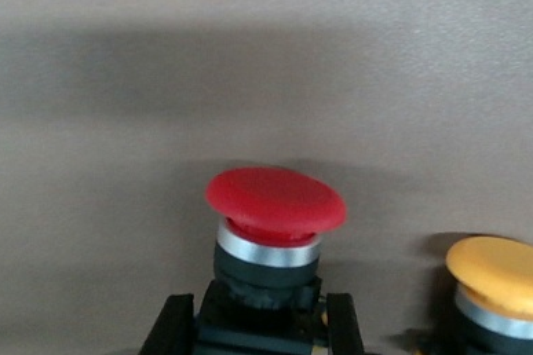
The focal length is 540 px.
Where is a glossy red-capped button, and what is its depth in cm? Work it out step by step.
Position in the image: (280, 208)
Opposite edges: (206, 198), (344, 215)
Size in pixels = √((344 - 206)² + (215 - 198)²) = 139 px
Actual size ≈ 3.8 cm
Depth = focal length × actual size / size in pixels = 540 × 3.8 / 139 = 14.8 cm
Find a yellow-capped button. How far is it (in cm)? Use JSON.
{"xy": [513, 278], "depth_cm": 15.0}
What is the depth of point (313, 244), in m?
0.142
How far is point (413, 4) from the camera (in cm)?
16.2
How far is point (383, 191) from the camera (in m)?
0.172
